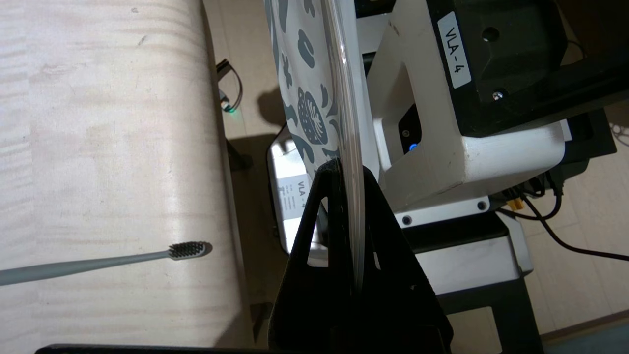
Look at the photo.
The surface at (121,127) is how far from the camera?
9.7 in
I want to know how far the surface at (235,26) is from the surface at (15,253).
39.9 in
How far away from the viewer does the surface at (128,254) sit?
9.2 in
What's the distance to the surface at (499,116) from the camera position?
6.0 in
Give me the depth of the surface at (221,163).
10.9 in
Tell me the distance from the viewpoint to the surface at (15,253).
9.0 in
